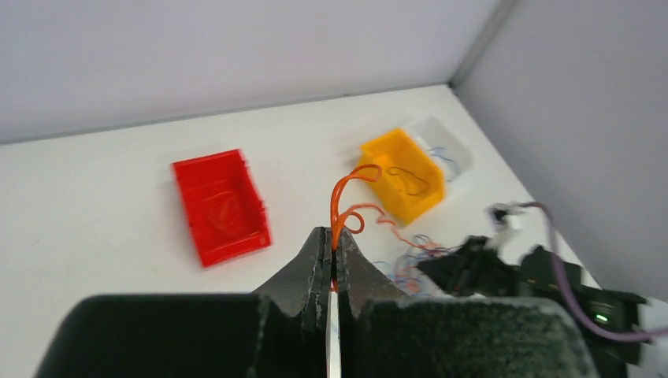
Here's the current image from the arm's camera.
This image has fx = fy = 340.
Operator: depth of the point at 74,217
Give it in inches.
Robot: around 22 in
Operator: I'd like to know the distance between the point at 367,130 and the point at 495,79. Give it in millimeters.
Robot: around 423 mm
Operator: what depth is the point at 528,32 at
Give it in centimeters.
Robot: around 84 cm
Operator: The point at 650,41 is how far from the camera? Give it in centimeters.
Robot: around 64 cm
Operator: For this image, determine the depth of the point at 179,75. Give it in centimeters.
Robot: around 66 cm
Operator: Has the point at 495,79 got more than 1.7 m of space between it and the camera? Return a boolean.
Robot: false
